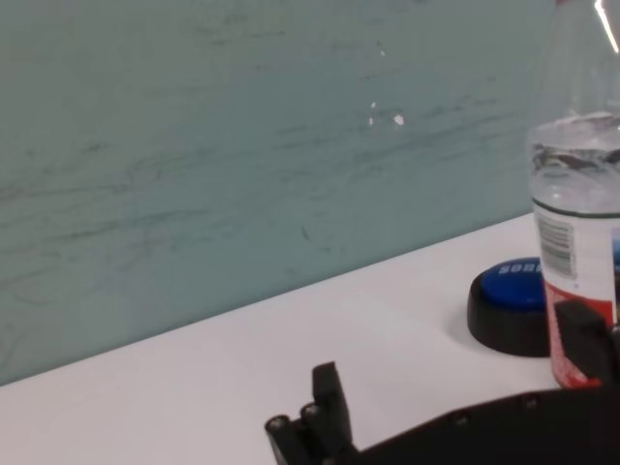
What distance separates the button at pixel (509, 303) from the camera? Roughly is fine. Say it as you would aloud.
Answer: Fourteen inches.
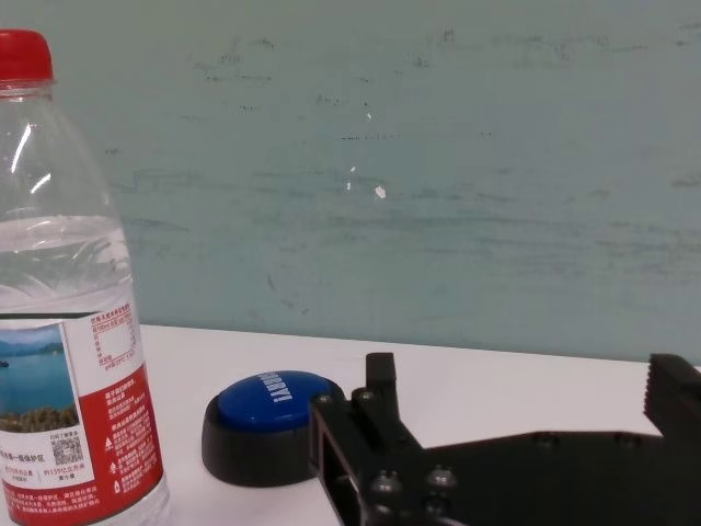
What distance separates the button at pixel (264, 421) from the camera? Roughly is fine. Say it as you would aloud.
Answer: Fourteen inches.
